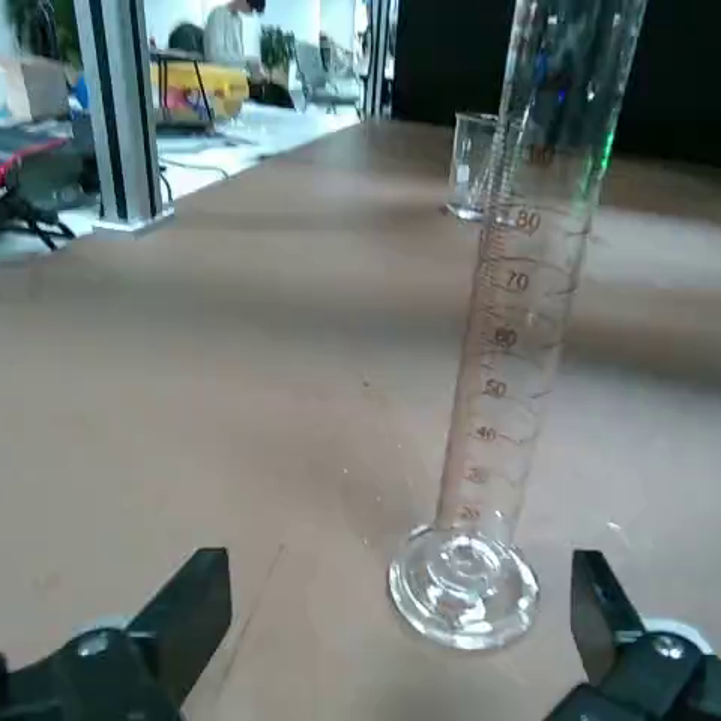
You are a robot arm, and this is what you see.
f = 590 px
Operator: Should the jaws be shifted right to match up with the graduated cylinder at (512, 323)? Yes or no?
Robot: Yes.
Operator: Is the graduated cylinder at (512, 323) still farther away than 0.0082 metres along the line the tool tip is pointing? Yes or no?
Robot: Yes.
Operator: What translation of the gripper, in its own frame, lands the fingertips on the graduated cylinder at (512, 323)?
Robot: Right: 0.030 metres; up: 0.062 metres; forward: 0.019 metres.
